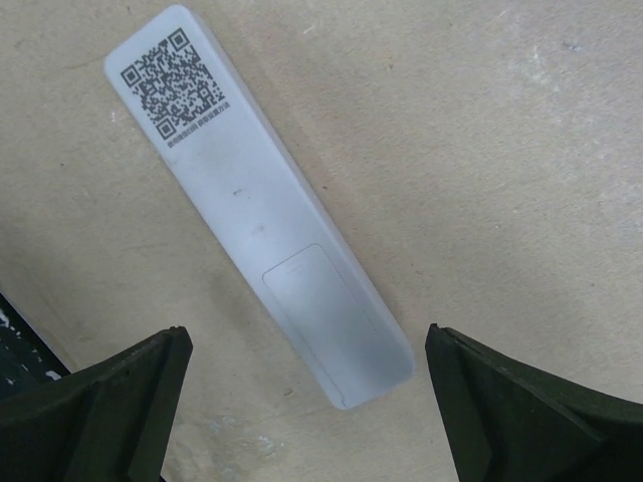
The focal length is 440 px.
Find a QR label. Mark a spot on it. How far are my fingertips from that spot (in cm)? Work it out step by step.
Where the fingertips would meet: at (306, 324), depth: about 14.8 cm
QR label: at (167, 77), depth: about 13.7 cm
Forward = object depth - fingertip depth = 13.7 - 14.8 = -1.1 cm
Right of the fingertips: about -4.4 cm
Down from the fingertips: about -8.0 cm
Total distance = sqrt(forward^2 + right^2 + down^2) = sqrt((-1.1)^2 + (-4.4)^2 + (-8.0)^2) = 9.2 cm
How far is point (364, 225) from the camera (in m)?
0.166
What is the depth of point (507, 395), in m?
0.086
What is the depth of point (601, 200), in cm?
15.6
